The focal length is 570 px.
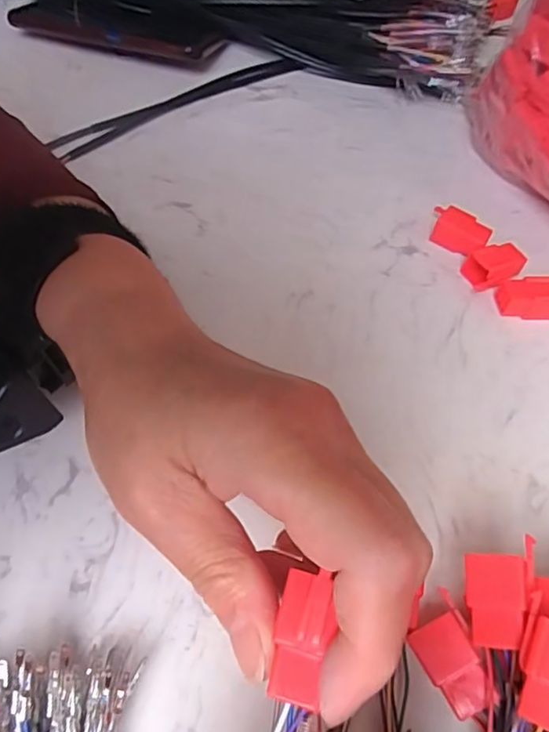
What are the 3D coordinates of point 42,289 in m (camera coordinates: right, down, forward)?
(-0.083, -0.027, 0.200)

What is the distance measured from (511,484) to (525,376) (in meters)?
0.07

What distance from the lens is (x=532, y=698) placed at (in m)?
0.17

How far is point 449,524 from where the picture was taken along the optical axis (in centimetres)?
24.6

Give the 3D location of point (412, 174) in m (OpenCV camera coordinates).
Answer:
(0.094, -0.131, 0.399)

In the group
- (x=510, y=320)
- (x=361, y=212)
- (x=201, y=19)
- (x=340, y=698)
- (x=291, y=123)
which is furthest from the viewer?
(x=201, y=19)

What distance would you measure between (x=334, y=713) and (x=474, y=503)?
145 millimetres

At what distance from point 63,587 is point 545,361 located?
0.26 m

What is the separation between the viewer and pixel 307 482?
13.2 centimetres

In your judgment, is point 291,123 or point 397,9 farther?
point 397,9

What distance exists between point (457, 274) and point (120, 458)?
25.0 cm

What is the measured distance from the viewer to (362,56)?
1.457 ft

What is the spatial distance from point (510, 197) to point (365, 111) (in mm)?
130

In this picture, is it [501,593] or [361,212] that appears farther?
[361,212]

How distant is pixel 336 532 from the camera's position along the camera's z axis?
12.7cm

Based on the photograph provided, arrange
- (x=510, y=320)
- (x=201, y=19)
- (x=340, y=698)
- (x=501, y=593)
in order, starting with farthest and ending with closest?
(x=201, y=19) → (x=510, y=320) → (x=501, y=593) → (x=340, y=698)

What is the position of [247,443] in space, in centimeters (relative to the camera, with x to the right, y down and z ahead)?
(-0.7, 1.9, 13.9)

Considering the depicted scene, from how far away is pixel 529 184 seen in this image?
384 mm

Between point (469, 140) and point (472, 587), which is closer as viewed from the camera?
point (472, 587)

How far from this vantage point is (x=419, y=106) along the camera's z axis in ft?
1.49

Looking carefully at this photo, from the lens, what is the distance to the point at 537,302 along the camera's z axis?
12.42 inches

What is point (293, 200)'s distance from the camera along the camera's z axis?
368 millimetres

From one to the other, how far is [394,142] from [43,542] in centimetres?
35.5
